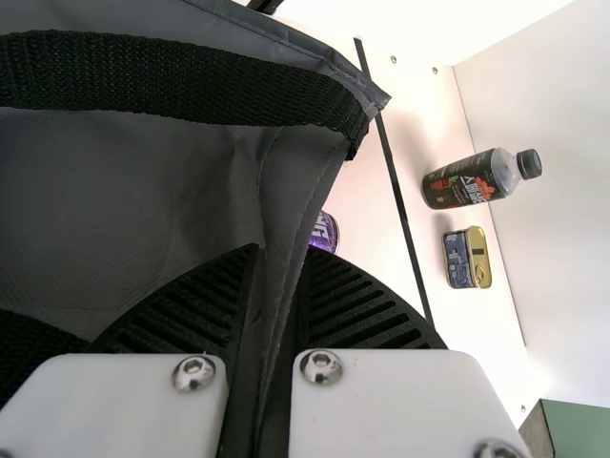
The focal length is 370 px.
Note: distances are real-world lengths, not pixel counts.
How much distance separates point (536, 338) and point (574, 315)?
8.3 cm

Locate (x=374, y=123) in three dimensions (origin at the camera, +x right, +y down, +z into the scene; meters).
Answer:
(0.102, -0.148, 0.551)

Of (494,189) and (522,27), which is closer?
(494,189)

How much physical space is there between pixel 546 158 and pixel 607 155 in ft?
0.283

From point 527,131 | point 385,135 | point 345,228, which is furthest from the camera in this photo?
point 527,131

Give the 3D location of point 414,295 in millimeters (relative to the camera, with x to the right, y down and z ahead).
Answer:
(156, 103, 531)

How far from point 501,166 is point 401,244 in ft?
0.561

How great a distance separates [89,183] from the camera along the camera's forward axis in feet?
0.615

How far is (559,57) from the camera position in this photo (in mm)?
634

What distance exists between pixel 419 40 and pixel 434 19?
54 millimetres

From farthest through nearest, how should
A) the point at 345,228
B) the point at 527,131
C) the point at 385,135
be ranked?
the point at 527,131 > the point at 385,135 > the point at 345,228

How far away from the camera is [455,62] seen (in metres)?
0.749

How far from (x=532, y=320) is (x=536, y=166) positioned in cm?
35.5

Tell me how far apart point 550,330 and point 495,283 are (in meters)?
0.130

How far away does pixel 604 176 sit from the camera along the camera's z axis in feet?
1.977

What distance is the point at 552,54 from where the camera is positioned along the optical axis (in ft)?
2.101

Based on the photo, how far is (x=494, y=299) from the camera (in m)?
0.683

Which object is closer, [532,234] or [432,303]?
[432,303]

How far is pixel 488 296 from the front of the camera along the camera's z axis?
0.669 m

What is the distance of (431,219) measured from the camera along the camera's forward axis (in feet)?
1.957

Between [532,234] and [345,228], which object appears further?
[532,234]

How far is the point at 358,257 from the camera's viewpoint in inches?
18.63

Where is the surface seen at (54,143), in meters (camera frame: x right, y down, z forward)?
(-0.123, -0.039, 0.181)
